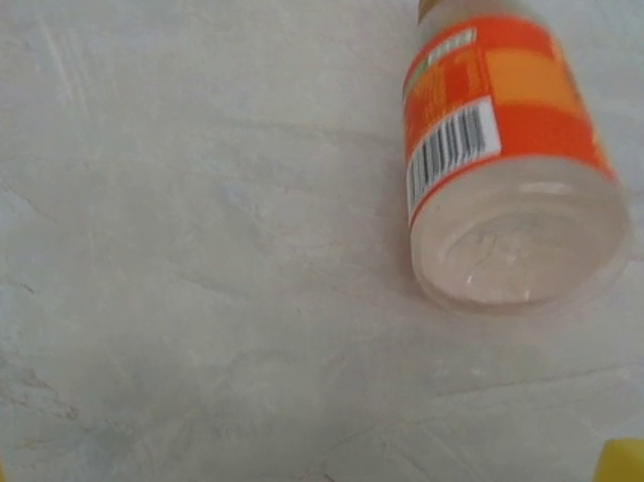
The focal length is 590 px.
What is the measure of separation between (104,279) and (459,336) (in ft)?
0.387

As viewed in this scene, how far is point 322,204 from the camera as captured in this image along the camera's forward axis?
0.727ft

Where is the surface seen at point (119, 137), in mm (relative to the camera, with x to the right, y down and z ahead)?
(-84, -43, 242)

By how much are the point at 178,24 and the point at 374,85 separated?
0.108 meters

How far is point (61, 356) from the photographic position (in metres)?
0.178

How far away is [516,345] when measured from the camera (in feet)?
0.612

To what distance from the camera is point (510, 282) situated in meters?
0.176

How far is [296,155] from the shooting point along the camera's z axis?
0.238 metres

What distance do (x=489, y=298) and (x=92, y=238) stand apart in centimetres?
13.7

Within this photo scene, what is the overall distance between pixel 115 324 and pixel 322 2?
0.210 m

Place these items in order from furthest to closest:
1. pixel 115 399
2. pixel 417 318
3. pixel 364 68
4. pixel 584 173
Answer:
pixel 364 68, pixel 417 318, pixel 115 399, pixel 584 173

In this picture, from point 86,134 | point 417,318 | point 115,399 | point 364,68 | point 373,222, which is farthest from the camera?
point 364,68

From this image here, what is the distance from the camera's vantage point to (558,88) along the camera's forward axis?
17.2 centimetres

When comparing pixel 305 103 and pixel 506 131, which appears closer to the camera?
pixel 506 131

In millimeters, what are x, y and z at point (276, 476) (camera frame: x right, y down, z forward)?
(-12, 64, 158)

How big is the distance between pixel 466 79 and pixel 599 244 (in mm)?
61

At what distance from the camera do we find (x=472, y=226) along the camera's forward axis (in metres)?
0.158

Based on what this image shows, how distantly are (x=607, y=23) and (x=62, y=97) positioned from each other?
0.882ft

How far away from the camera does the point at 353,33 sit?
29.5 cm

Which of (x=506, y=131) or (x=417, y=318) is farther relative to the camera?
(x=417, y=318)

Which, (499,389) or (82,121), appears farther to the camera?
(82,121)

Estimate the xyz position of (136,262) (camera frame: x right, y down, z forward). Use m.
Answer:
(-0.064, 0.008, 0.202)

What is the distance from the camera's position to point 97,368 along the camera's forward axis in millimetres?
176
